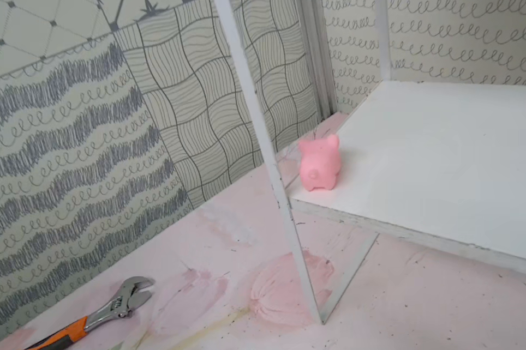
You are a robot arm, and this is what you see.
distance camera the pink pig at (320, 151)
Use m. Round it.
Somewhere near 0.27m.
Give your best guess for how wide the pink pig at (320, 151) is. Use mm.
Maybe 30mm.
